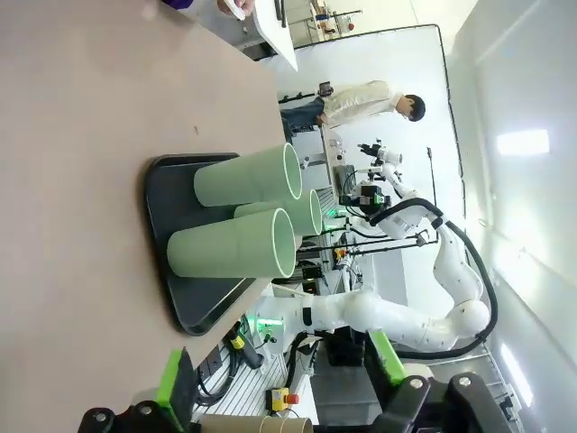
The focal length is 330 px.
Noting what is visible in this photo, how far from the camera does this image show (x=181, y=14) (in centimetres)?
49.4

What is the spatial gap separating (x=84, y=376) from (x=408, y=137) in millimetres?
3453

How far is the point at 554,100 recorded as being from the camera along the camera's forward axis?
204.5 cm

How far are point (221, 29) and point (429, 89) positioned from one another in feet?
7.12

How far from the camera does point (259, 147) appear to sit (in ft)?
2.70

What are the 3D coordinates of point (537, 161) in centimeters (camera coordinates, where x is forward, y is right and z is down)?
(249.9, 251.7, -60.9)

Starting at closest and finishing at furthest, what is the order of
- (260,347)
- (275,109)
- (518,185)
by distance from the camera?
(260,347)
(275,109)
(518,185)

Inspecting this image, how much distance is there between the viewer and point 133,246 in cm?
35.8

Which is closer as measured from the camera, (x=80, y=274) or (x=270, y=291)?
(x=80, y=274)

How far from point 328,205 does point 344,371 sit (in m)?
2.36

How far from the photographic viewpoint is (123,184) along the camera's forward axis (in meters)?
0.35

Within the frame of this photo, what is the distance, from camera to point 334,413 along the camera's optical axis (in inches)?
127.36

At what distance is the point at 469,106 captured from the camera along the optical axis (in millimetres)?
3709

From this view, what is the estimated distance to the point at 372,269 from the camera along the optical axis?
2.69m

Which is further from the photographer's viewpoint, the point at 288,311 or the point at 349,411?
the point at 349,411

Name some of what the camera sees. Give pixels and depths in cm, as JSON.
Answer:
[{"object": "cups", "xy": [234, 244], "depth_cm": 37.4}]

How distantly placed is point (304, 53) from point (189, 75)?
294.1 centimetres

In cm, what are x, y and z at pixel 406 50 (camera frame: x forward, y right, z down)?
(292.1, 128.4, -179.8)
